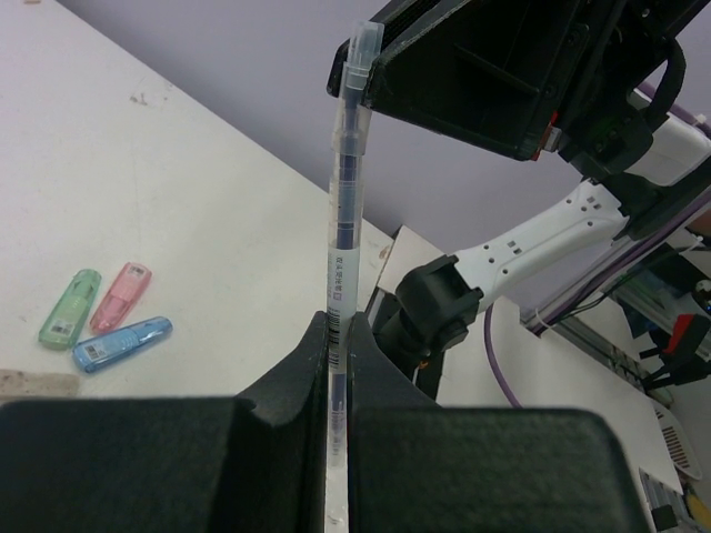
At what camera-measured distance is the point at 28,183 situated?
17.43 inches

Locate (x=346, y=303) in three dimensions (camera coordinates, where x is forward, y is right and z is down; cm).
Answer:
(13.1, -0.5, 1.0)

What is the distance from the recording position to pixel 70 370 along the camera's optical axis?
1.150 feet

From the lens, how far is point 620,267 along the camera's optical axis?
2.182ft

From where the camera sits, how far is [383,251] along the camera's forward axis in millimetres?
712

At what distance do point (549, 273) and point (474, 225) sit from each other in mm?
155

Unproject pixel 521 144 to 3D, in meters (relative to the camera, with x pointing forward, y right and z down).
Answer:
(0.163, 0.060, -0.047)

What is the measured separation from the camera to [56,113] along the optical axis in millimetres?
528

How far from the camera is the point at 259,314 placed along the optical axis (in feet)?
1.612

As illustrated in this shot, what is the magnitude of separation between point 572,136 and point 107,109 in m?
0.586

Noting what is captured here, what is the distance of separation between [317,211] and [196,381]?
1.171 feet

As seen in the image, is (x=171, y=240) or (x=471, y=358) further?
(x=471, y=358)

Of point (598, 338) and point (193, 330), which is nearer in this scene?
point (193, 330)

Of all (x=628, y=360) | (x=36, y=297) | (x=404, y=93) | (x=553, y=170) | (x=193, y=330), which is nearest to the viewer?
(x=404, y=93)

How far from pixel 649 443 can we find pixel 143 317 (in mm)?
829

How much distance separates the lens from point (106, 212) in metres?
0.471

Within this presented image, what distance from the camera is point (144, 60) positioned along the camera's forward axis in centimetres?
73.8

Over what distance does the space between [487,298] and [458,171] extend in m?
0.317

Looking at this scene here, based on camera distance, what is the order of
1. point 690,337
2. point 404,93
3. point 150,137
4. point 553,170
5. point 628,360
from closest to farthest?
point 404,93
point 150,137
point 553,170
point 690,337
point 628,360

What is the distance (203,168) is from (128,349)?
0.316 metres

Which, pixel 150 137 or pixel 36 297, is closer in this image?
pixel 36 297

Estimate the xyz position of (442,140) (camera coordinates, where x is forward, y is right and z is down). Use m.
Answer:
(0.688, 0.128, -0.206)

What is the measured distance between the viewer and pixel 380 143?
714 millimetres
